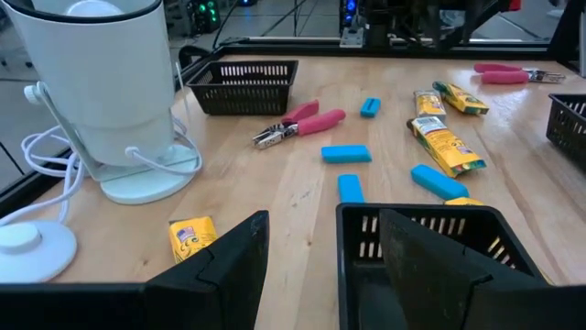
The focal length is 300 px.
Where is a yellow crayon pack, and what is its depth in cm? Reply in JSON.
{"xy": [456, 159], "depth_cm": 32.2}
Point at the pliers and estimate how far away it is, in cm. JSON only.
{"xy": [299, 124], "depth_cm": 41.1}
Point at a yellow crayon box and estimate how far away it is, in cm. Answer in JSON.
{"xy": [461, 100], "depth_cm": 45.0}
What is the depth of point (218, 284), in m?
0.06
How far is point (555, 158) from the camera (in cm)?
34.8
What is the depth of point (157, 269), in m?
0.25
